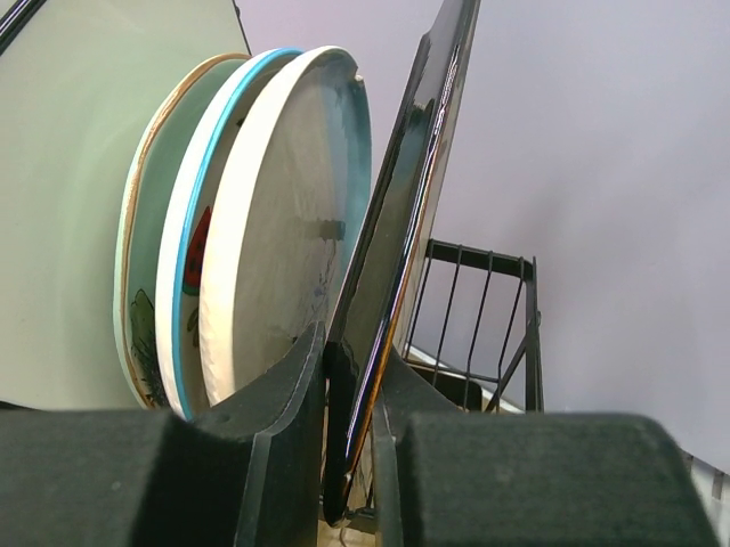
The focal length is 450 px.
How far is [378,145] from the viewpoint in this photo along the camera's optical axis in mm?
485

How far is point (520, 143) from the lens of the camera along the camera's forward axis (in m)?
0.399

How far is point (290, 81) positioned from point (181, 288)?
8.3 cm

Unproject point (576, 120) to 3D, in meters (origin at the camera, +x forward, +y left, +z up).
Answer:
(0.364, -0.171, 0.130)

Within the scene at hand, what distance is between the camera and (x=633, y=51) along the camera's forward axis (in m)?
0.318

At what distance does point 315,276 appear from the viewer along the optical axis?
24.3cm

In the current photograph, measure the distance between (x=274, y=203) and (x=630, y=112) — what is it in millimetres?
312

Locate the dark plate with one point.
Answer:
[394, 262]

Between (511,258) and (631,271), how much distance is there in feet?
0.522

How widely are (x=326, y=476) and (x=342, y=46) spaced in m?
0.444

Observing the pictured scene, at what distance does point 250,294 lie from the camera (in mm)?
156

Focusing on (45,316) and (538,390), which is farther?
(538,390)

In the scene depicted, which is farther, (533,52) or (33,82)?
(533,52)

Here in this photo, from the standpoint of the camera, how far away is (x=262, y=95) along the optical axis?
0.529ft

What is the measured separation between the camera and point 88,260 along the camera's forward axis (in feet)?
0.567

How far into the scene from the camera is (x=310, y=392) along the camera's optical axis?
3.63 inches

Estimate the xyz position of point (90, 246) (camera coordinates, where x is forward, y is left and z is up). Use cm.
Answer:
(17.3, 10.8, 1.3)

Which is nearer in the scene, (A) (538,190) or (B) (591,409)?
(A) (538,190)
